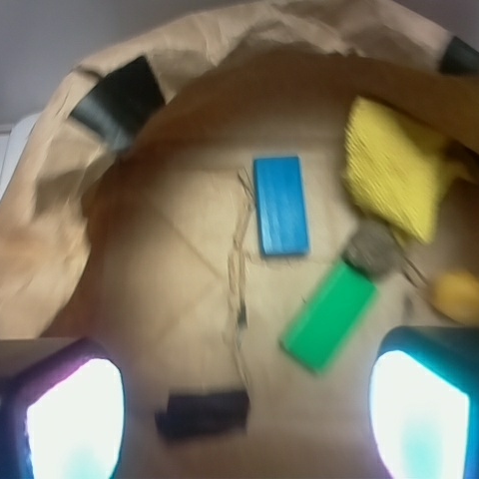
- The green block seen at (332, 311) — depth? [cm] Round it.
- ~19 cm.
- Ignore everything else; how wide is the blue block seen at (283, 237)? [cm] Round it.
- ~3 cm.
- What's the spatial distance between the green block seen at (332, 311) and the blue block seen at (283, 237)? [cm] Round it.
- ~5 cm.
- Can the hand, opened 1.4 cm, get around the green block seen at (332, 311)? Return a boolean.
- False
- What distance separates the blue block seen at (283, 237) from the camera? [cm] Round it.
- ~20 cm.
